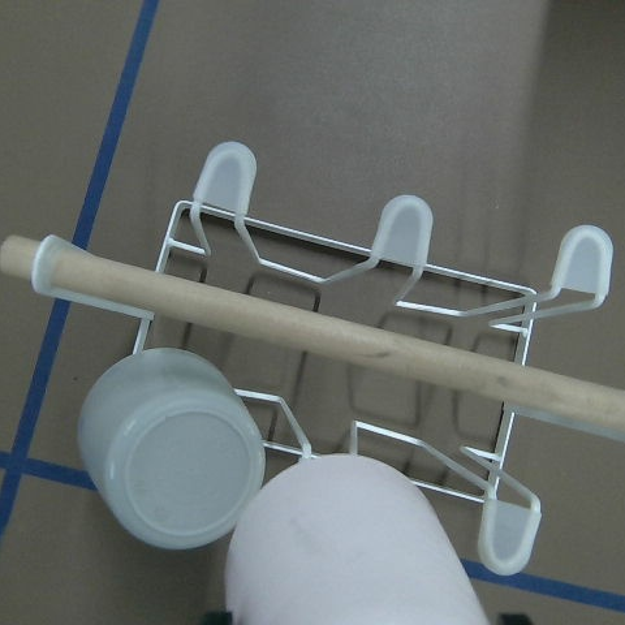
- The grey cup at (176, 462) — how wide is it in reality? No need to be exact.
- Approximately 6cm.
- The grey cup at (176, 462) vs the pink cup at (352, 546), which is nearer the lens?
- The pink cup.
